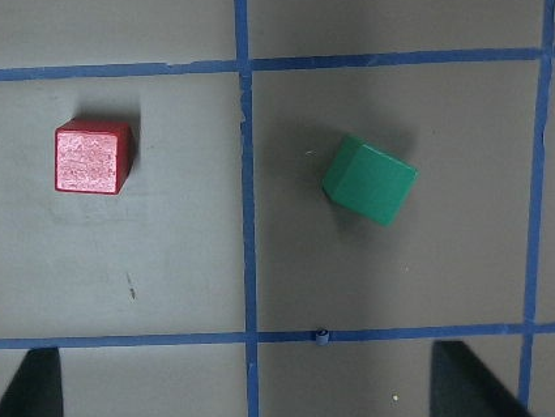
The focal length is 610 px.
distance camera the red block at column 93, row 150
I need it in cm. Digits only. 45.6
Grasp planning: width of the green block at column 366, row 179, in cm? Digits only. 6.1
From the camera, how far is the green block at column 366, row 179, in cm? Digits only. 47.4
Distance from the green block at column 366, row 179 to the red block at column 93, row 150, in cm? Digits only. 21.0
